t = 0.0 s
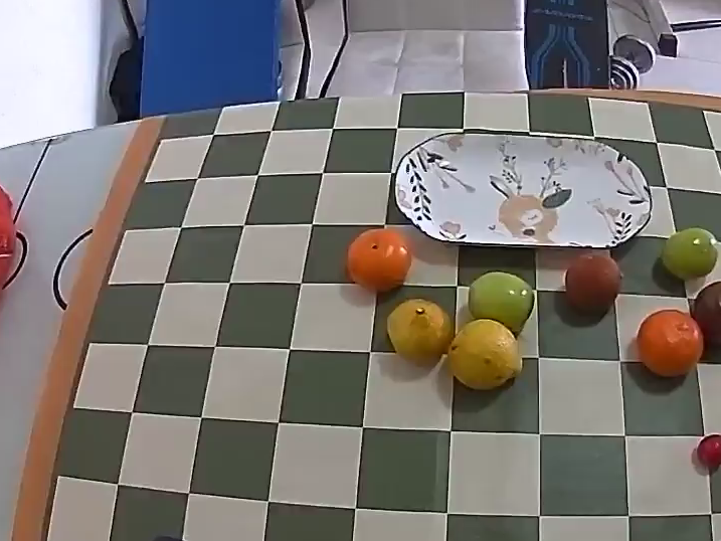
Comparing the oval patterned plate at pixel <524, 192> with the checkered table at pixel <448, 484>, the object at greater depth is the oval patterned plate.
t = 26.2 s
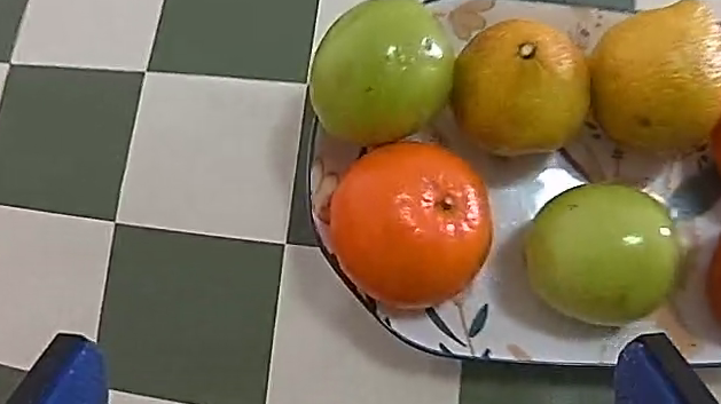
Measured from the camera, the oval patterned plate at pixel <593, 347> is 26 centimetres away.
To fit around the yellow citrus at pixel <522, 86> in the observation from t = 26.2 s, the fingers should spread 5 centimetres.
